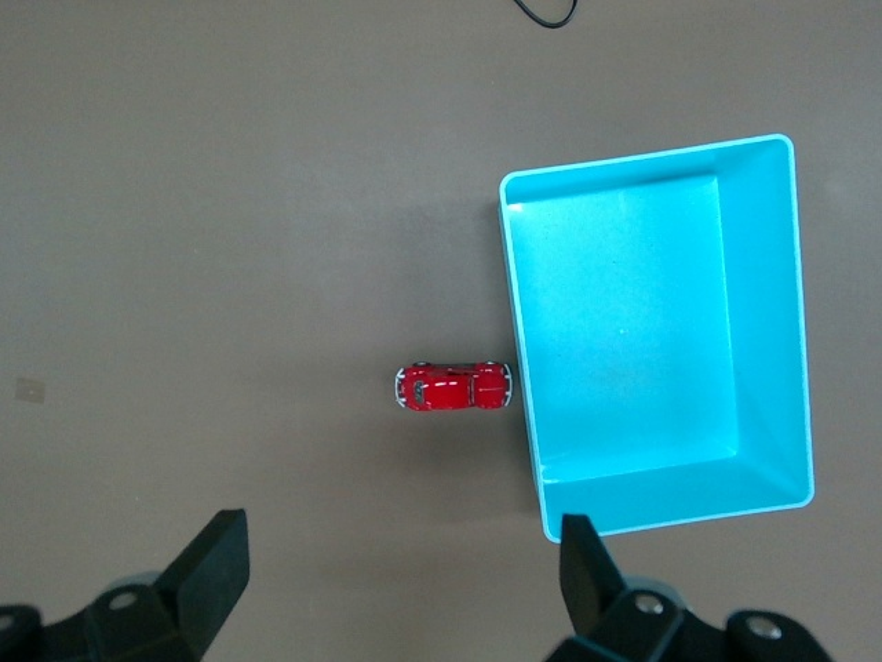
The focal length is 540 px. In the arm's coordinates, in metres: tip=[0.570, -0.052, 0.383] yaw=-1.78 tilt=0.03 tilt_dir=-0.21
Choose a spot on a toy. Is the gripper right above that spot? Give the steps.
Toy: pixel (427, 386)
Going straight down, the gripper lands at: (430, 358)
Error right in the image ≈ -0.002 m
Error up in the image ≈ -0.023 m
Image right, in the arm's axes = (cos(yaw), sin(yaw)) = (cos(-1.78), sin(-1.78)) = (-0.208, -0.978)
Image up, in the arm's axes = (-sin(yaw), cos(yaw)) = (0.978, -0.208)
Move = error right · image right + error up · image up = -0.002 · (-0.208, -0.978) + (-0.023) · (0.978, -0.208) = (-0.022, 0.007) m
Target = tip + move = (0.570, -0.052) + (-0.022, 0.007) = (0.548, -0.045) m
Length of the move = √((-0.022)² + 0.007²) = 0.023 m
Lined up (within 0.02 m)? 0.023 ≥ 0.02, so no
